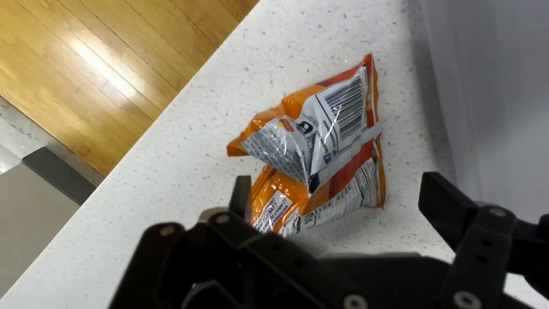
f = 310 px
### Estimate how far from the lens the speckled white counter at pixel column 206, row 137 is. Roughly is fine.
25 centimeters.

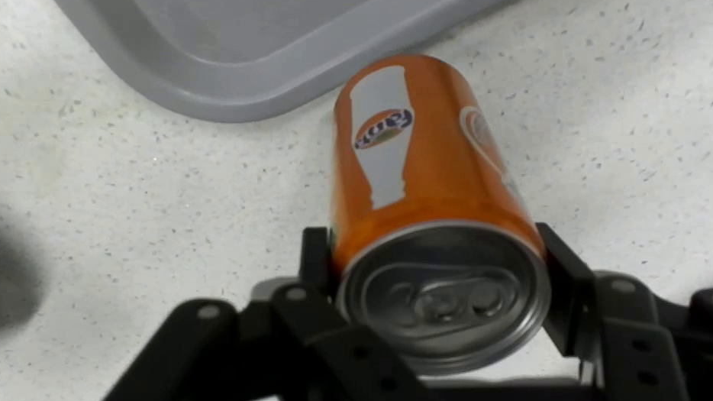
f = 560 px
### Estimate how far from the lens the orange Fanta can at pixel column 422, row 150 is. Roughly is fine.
16 centimeters.

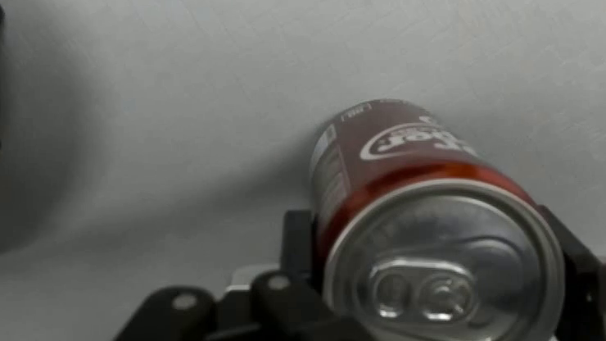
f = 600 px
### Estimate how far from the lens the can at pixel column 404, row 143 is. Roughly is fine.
16 centimeters.

